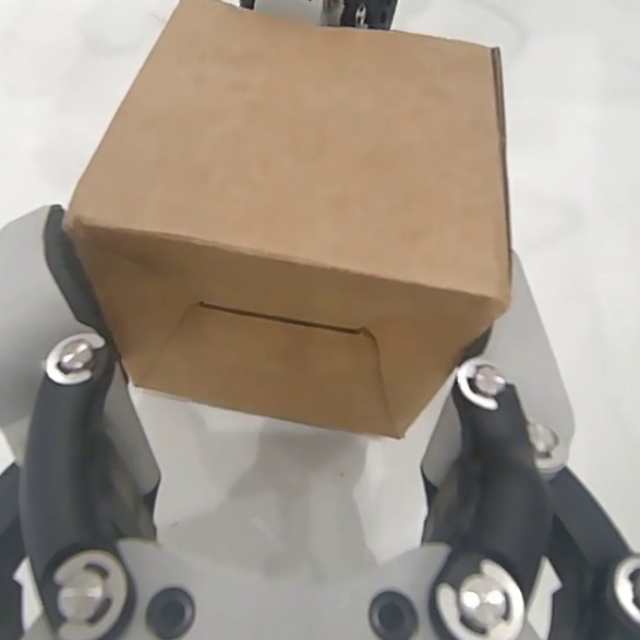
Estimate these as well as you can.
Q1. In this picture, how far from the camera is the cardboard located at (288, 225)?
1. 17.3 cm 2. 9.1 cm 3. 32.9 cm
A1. 2. 9.1 cm

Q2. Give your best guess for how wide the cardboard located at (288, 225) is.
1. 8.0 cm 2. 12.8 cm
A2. 1. 8.0 cm

